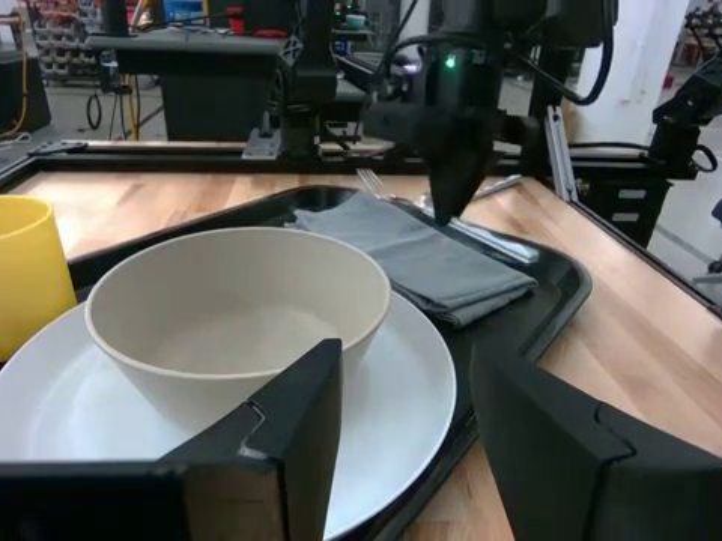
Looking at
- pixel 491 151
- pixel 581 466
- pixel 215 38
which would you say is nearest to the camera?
pixel 581 466

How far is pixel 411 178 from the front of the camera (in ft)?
2.436

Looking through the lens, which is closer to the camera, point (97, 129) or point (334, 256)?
point (334, 256)

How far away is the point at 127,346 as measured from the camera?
28.0 centimetres

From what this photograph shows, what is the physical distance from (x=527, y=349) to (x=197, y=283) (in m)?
0.233

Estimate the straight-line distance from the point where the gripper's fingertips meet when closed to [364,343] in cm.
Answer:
14.3

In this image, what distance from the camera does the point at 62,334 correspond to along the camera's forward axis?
0.308m

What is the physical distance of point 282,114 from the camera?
27.33 inches

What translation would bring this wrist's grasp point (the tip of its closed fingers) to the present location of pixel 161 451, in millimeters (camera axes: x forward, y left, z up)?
(146, 116, -76)

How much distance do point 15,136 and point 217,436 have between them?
4.452 metres

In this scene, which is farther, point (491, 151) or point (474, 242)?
point (474, 242)

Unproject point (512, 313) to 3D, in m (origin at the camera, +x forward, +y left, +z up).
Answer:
(0.402, -0.125, -0.035)

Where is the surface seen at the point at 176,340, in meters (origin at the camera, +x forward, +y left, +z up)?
(0.324, 0.122, -0.047)

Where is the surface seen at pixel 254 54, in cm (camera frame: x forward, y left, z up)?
(102.1, 22.2, 45.2)

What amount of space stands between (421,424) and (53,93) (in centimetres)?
504.7

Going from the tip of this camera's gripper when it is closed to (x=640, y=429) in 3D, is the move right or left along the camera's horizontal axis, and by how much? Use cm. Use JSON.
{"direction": "right", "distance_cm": 2.7}

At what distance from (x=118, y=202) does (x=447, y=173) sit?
0.416 m

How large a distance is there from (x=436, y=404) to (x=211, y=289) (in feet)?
0.570

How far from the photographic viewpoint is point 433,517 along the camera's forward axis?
240 mm

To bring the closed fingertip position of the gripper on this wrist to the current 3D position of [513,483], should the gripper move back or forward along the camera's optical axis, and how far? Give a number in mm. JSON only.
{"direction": "back", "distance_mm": 27}

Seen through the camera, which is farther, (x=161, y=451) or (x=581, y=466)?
(x=161, y=451)

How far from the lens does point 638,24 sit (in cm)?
333.4

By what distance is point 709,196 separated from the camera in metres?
2.894

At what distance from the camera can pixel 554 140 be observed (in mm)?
741

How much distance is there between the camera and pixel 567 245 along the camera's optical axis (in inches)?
21.48

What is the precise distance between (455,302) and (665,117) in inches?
24.68

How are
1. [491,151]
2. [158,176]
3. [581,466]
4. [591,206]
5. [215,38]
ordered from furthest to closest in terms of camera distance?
1. [215,38]
2. [591,206]
3. [158,176]
4. [491,151]
5. [581,466]
